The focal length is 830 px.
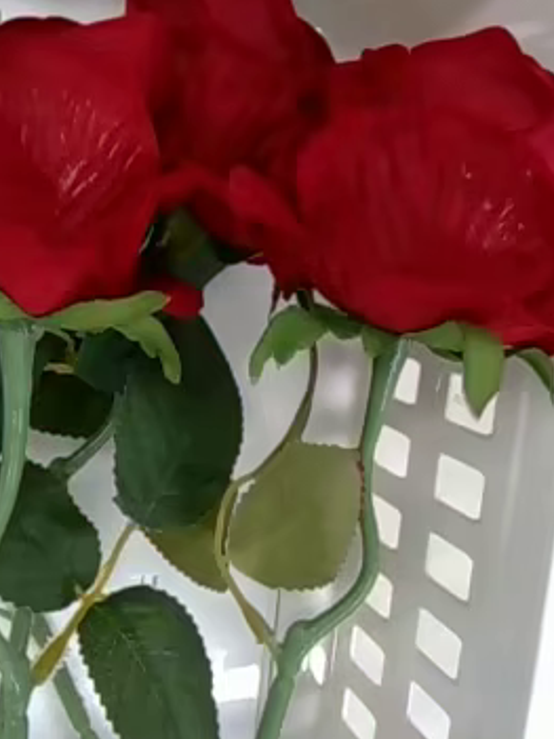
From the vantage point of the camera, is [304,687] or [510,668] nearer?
[510,668]

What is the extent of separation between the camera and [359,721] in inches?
11.52

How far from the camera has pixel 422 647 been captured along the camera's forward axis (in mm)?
262

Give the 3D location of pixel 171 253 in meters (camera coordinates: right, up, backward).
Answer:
(-0.023, 0.026, -0.184)

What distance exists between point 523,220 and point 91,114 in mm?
87

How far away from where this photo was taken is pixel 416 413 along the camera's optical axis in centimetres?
27.0

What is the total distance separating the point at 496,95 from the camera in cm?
16.2

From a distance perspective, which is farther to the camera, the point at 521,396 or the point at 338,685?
the point at 338,685

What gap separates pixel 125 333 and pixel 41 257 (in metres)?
0.03

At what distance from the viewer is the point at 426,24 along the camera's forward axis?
0.857 ft

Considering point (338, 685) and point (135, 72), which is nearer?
point (135, 72)

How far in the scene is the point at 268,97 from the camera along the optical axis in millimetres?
173

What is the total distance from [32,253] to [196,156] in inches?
1.58

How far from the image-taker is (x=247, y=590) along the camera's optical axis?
0.30 metres

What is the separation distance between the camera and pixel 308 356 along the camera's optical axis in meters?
0.29

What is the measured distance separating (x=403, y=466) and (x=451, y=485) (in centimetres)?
2.6

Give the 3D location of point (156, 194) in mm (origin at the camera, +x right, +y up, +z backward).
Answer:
(-24, 35, -163)
